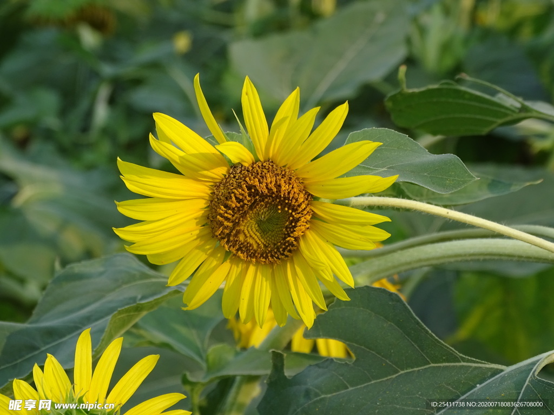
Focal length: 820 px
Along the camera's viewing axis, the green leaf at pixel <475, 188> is 48.3 cm out.
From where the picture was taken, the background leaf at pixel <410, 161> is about 42.6 cm away.
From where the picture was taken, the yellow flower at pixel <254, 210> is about 46.8 cm away.
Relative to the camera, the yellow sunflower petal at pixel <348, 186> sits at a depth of 41.4 cm.
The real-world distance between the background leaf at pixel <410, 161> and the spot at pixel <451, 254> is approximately 6.6 cm.
